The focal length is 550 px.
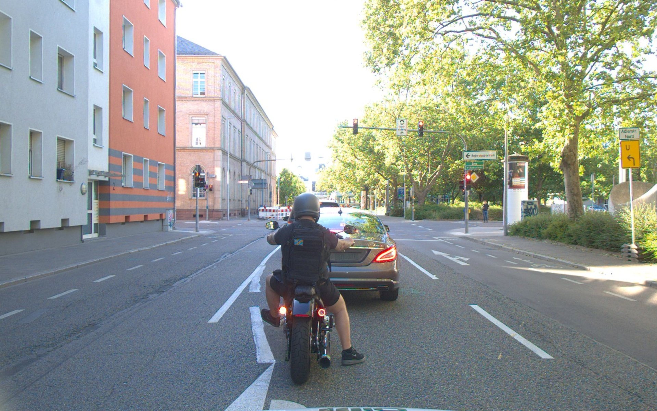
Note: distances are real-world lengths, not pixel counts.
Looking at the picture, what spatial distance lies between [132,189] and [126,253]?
7917 mm

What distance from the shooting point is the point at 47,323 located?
7387 mm

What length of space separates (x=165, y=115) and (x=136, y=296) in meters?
21.6

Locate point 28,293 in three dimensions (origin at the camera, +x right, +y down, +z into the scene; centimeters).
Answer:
(-552, 156, 998)

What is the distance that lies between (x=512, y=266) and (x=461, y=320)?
752 cm

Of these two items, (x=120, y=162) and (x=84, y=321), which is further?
(x=120, y=162)

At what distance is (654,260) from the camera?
14588 millimetres

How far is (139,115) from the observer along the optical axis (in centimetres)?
2530

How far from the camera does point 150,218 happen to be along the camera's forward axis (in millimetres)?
26927

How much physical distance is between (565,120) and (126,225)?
60.3 feet

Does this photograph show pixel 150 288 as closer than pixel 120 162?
Yes

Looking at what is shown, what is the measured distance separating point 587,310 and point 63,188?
52.1 feet

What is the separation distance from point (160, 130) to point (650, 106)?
74.9ft

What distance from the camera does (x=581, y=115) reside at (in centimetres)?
2095

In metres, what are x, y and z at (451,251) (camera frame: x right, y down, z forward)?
(3.95, 1.59, 18.59)

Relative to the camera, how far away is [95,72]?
67.3 ft

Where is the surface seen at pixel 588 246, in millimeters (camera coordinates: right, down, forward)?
(8603, 1442, 18699)

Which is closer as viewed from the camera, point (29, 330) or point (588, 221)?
point (29, 330)

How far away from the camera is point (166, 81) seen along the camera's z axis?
1165 inches

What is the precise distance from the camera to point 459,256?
16690 millimetres

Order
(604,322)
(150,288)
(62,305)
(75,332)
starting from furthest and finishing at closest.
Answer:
(150,288)
(62,305)
(604,322)
(75,332)

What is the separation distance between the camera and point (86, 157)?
19.6 meters

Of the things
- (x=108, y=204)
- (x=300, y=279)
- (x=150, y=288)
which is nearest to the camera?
(x=300, y=279)
